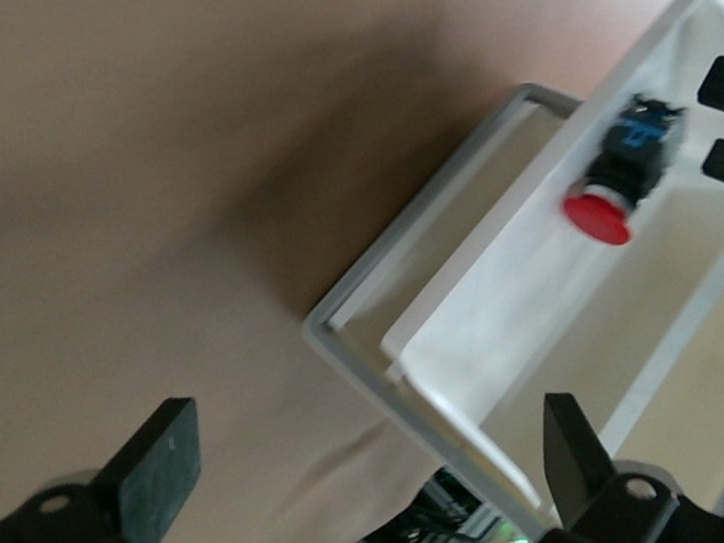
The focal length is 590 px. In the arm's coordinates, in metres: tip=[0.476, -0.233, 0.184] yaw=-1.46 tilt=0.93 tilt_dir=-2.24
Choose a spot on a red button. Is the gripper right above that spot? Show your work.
Red button: at (599, 218)
Going straight down, the gripper lands at: (104, 135)
Offset right in the image: about 0.198 m
Offset up in the image: about -0.078 m
Image right, in the arm's axes = (cos(yaw), sin(yaw)) = (cos(-1.46), sin(-1.46)) = (0.111, -0.994)
Image up, in the arm's axes = (-sin(yaw), cos(yaw)) = (0.994, 0.111)
Move = offset right * image right + offset up * image up = 0.198 * (0.111, -0.994) + (-0.078) * (0.994, 0.111) = (-0.056, -0.205) m
Target = tip + move = (0.476, -0.233) + (-0.056, -0.205) = (0.420, -0.438) m
Length of the move = sqrt((-0.056)^2 + (-0.205)^2) = 0.213 m
Lined up (within 0.02 m)? 0.213 >= 0.02, so no
